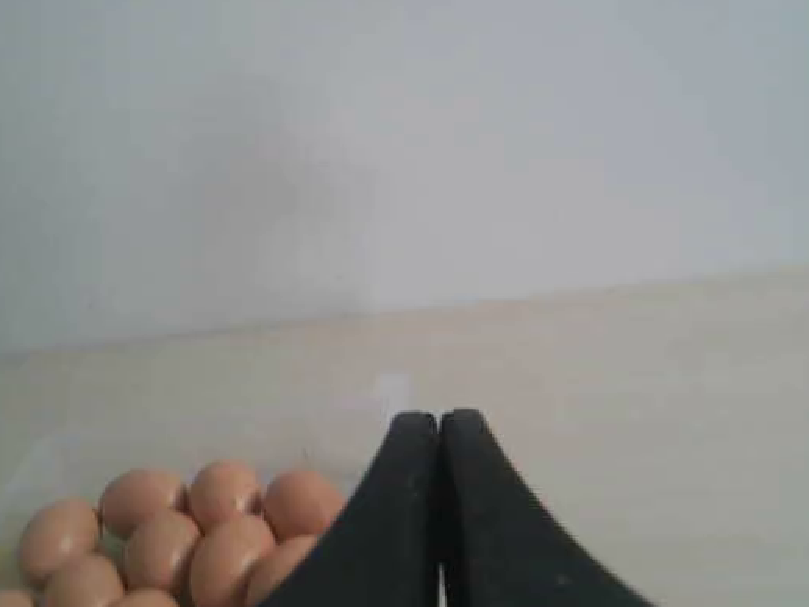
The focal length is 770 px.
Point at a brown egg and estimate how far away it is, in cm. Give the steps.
Pixel: (227, 556)
Edge pixels: (195, 551), (249, 577)
Span in the image = sqrt((249 - 195)**2 + (577 - 551)**2) = 60 px
Actual span ~ 3.2 cm
Distance from the camera = focal length * actual span / span in the image = 770 * 3.2 / 60 = 41.1 cm
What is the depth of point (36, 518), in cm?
44.5
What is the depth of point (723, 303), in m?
0.66
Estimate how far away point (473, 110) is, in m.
0.61
